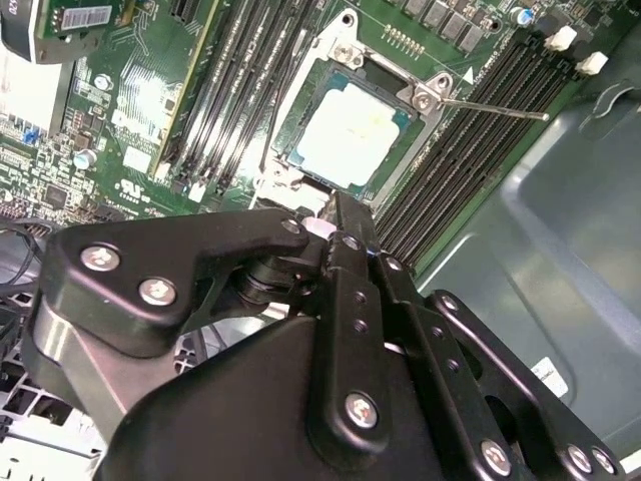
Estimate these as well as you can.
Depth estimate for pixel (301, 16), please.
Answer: 183mm
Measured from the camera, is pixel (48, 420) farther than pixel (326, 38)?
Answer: yes
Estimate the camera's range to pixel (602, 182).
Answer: 172mm
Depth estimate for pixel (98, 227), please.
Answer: 75mm
